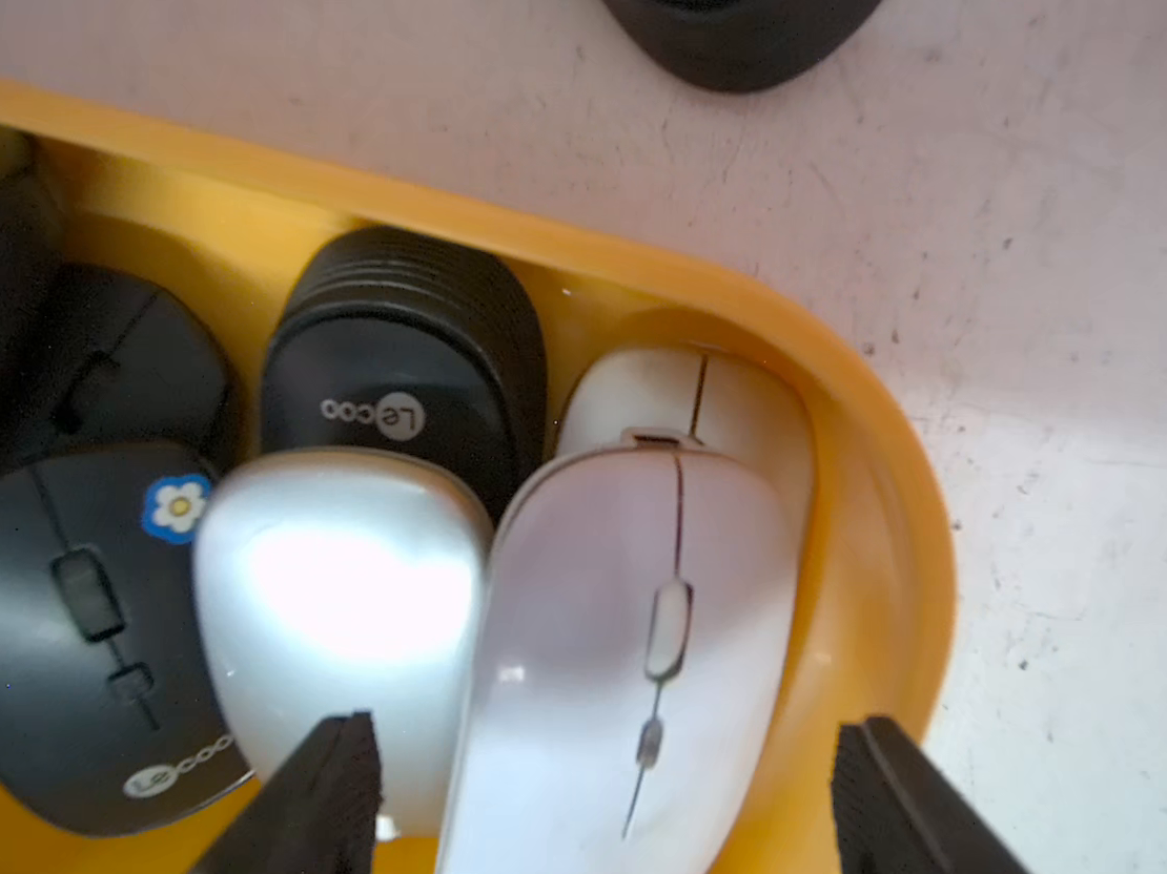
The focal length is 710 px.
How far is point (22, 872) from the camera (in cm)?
15.4
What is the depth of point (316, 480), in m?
0.13
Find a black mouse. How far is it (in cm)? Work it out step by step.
Location: (40, 584)
Edge pixels: (43, 460), (91, 836)
Apparent size = √((91 - 43)² + (836 - 460)²) = 379 px
Actual size ≈ 7.7 cm
Distance from the camera = focal length · actual size / apparent size = 710 · 7.7 / 379 = 14.4 cm
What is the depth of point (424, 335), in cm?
14.0
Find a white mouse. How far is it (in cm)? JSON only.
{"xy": [629, 654], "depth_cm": 12.4}
